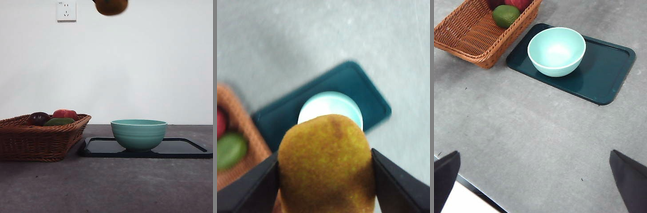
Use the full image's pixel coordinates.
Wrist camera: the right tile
Question: How far off are the gripper fingertips from the bowl near [557, 50]?
Answer: 0.390 metres

Question: side-to-side offset of the dark tray near [603, 72] from fingertips
Answer: 0.149 metres right

Question: Quick one: depth of the dark tray near [603, 72]?
Answer: 0.442 metres

